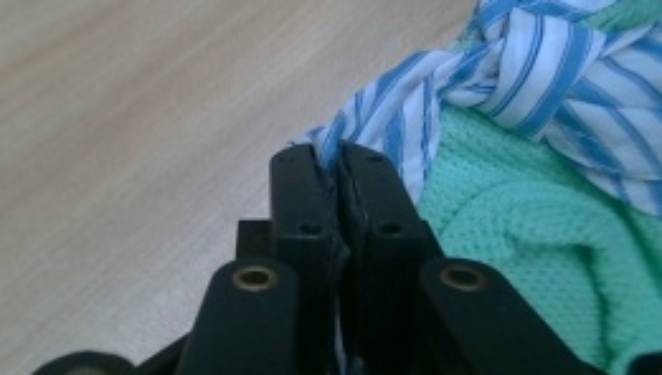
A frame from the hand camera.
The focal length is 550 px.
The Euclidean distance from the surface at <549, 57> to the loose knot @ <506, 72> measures 1.6 cm.
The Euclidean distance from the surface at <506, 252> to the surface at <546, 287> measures 1.1 cm.
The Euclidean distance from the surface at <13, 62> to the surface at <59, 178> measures 3.9 cm.
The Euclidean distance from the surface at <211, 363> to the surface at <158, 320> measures 8.0 cm.
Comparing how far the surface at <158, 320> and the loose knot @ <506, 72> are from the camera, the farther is the surface at <158, 320>.
